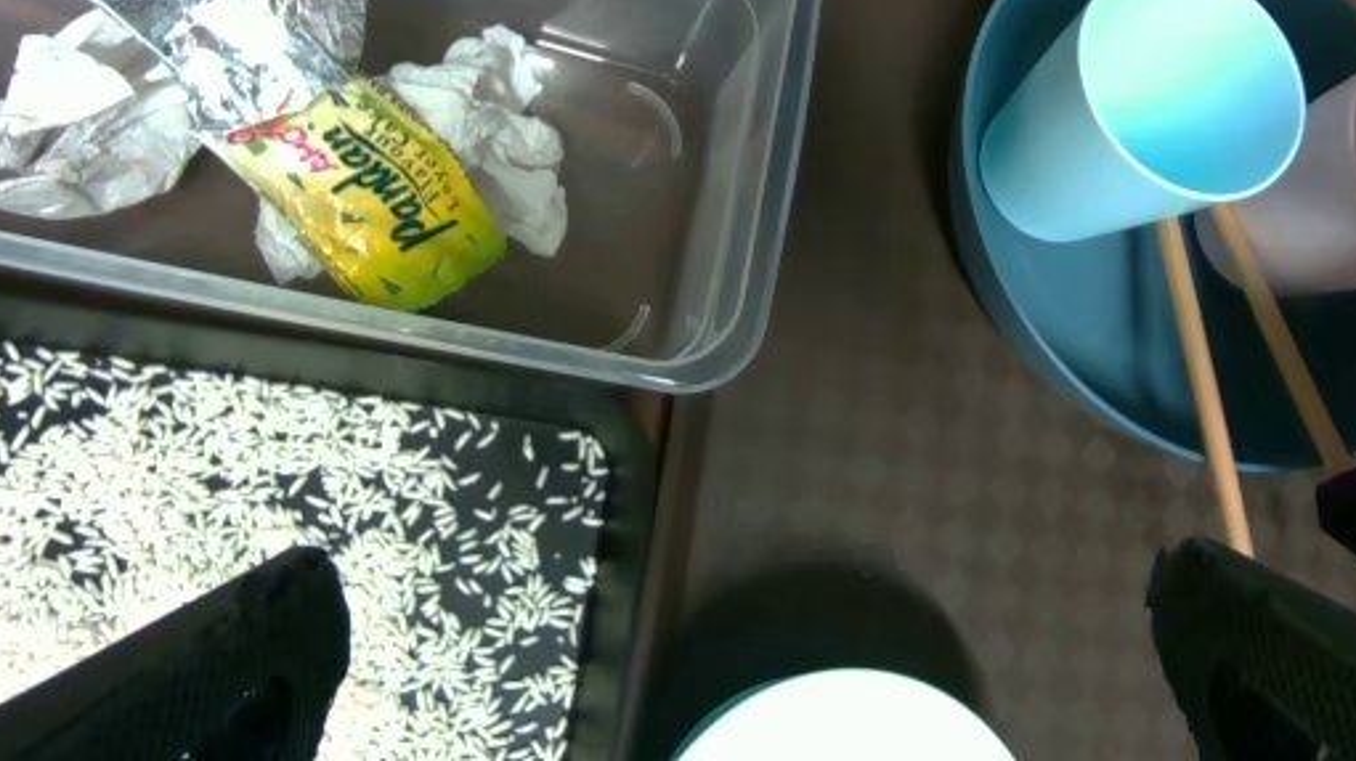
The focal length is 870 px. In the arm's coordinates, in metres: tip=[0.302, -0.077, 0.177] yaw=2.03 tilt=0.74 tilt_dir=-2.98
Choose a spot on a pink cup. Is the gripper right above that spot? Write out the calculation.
Pink cup: at (1354, 226)
Where the gripper would land: (589, 532)
Error right in the picture ≈ 0.221 m
Error up in the picture ≈ 0.093 m
Picture right, in the arm's axes = (cos(yaw), sin(yaw)) = (cos(2.03), sin(2.03)) = (-0.443, 0.896)
Picture up, in the arm's axes = (-sin(yaw), cos(yaw)) = (-0.896, -0.443)
Move = error right * picture right + error up * picture up = 0.221 * (-0.443, 0.896) + 0.093 * (-0.896, -0.443) = (-0.181, 0.157) m
New position = tip + move = (0.302, -0.077) + (-0.181, 0.157) = (0.121, 0.080) m
Distance to move = sqrt((-0.181)^2 + 0.157^2) = 0.240 m
Lined up (within 0.02 m)? 0.240 >= 0.02, so no
